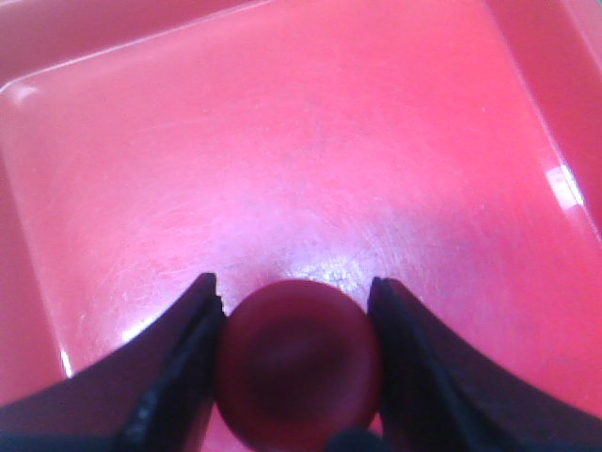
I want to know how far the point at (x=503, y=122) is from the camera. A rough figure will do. Looks like 20 cm.
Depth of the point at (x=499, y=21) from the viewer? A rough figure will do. Depth: 21 cm.
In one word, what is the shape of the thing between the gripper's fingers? Round
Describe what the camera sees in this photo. The view looks down on a shiny red surface with raised edges, like the inside of a tray or bin. At the bottom, two dark gripper fingers are on either side of a round, dark red object. Bright reflections show on the red surface.
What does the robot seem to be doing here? Picking up or placing a round object at a red tray
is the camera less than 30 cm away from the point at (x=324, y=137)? yes
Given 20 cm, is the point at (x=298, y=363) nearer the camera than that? yes
